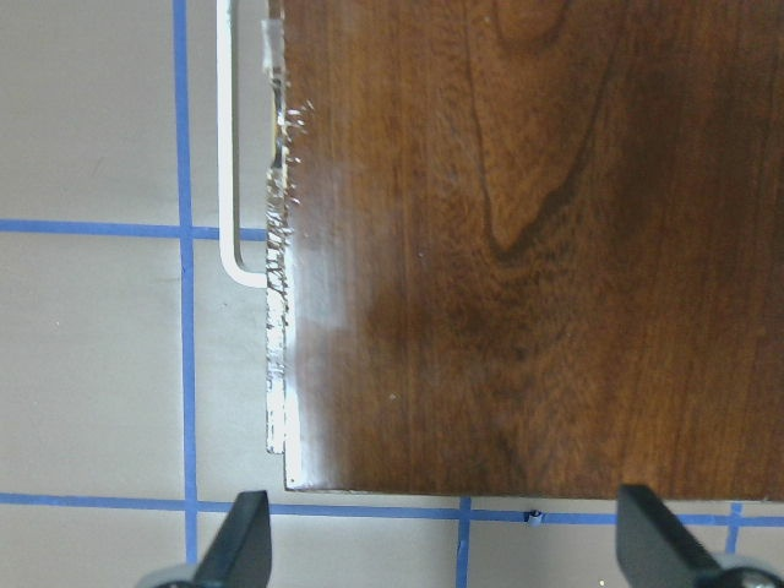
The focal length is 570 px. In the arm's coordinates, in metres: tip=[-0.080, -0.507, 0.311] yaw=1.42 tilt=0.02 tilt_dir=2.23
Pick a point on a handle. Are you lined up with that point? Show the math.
Handle: at (233, 223)
Spot straight below the gripper: (421, 396)
Gap right in the image ≈ -0.099 m
Gap up in the image ≈ 0.083 m
Image right, in the arm's axes = (cos(yaw), sin(yaw)) = (cos(1.42), sin(1.42)) = (0.150, 0.989)
Image up, in the arm's axes = (-sin(yaw), cos(yaw)) = (-0.989, 0.150)
Move = gap right · image right + gap up · image up = -0.099 · (0.150, 0.989) + 0.083 · (-0.989, 0.150) = (-0.097, -0.085) m
New position = tip + move = (-0.080, -0.507) + (-0.097, -0.085) = (-0.177, -0.592) m
Distance to move = √((-0.097)² + (-0.085)²) = 0.129 m
Lined up (within 0.02 m)? 0.129 ≥ 0.02, so no
